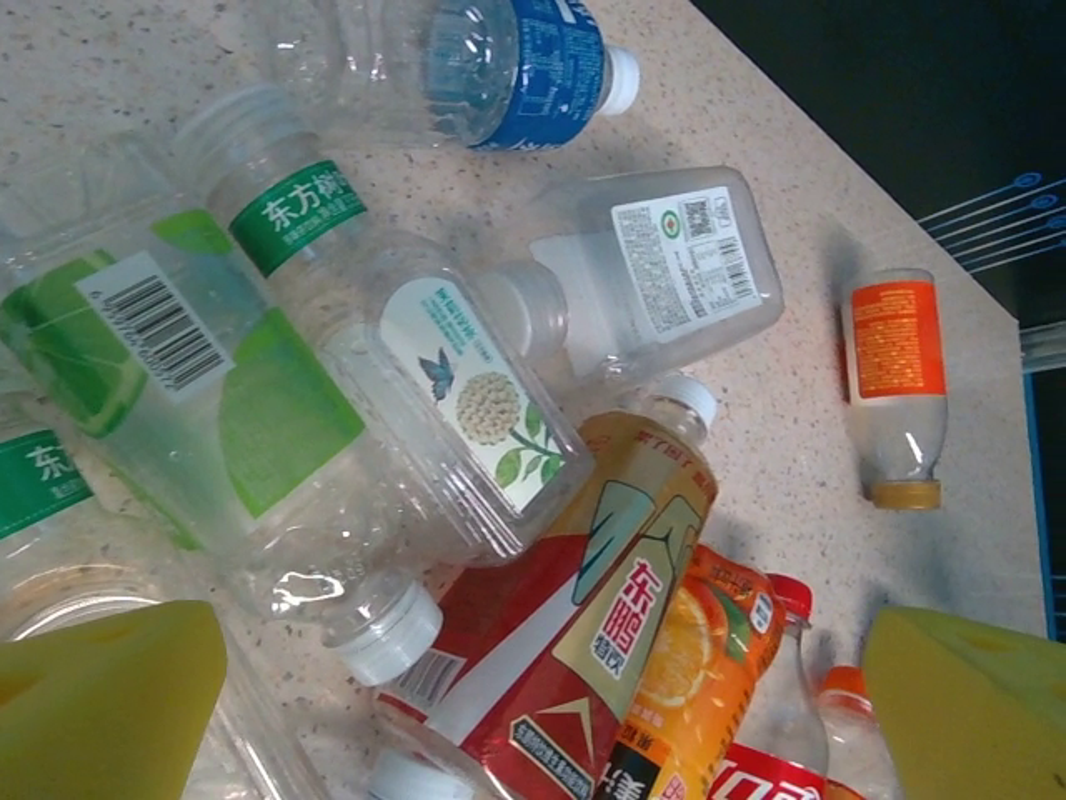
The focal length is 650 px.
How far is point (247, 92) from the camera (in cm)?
18.7
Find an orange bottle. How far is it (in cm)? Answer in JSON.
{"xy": [720, 637], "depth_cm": 24.6}
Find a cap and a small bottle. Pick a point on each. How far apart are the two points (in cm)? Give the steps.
Cap: pixel (623, 62), depth ≈ 29.2 cm
Small bottle: pixel (896, 382), depth ≈ 41.5 cm
Offset across the image ≈ 24.0 cm
Depth offset = 41.5 − 29.2 = 12.3 cm
Straight-line distance = √(offset across the image² + depth offset²) = √(24.0² + 12.3²) = 27.0 cm
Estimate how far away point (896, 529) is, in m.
0.467
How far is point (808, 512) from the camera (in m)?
0.404
